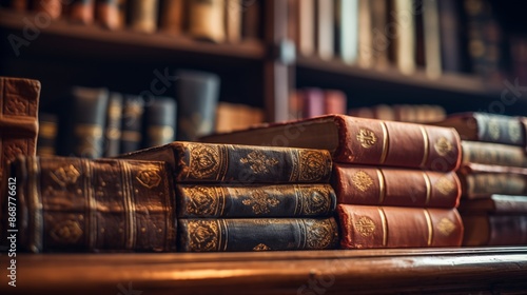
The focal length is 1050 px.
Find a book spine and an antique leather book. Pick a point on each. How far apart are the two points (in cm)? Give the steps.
Book spine: at (94, 205), depth ≈ 117.4 cm
Antique leather book: at (358, 140), depth ≈ 137.9 cm
Gap in the image plane ≈ 32.4 cm
Depth gap = 137.9 - 117.4 = 20.5 cm
Straight-line distance = √(gap in the image plane² + depth gap²) = √(32.4² + 20.5²) = 38.3 cm
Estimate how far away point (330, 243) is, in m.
1.342
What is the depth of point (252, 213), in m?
1.287
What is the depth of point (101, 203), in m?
1.183
